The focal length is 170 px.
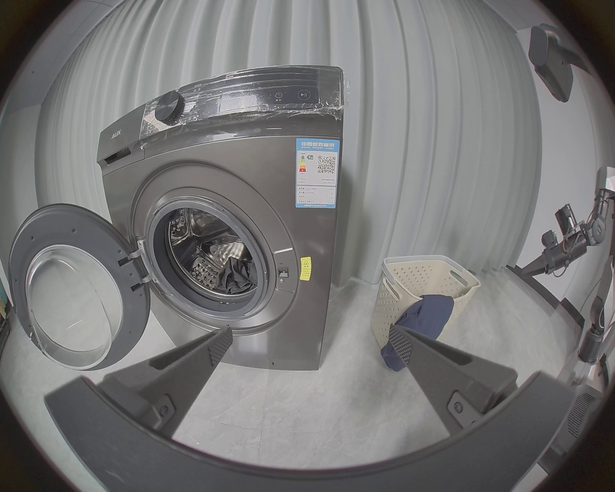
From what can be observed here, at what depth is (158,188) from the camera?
25.9 centimetres

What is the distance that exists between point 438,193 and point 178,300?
1284mm

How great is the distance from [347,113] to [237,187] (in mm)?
666

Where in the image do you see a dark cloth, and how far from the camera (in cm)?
[234,273], 49.8 cm

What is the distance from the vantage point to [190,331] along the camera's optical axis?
0.440 metres

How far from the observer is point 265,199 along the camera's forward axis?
266 mm

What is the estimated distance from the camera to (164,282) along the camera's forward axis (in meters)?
0.359

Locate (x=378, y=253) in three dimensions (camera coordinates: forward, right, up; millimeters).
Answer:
(913, 409, -46)

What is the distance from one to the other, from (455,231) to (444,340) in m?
0.696

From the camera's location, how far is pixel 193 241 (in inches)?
23.37

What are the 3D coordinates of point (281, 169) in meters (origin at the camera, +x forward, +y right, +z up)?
(0.243, -0.041, 0.118)

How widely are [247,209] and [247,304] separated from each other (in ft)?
0.759

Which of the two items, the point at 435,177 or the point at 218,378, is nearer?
the point at 218,378

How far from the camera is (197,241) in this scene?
24.71 inches

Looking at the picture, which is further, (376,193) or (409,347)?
(376,193)

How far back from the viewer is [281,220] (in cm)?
28.2

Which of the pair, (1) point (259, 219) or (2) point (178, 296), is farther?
(2) point (178, 296)

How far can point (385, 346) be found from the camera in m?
0.514
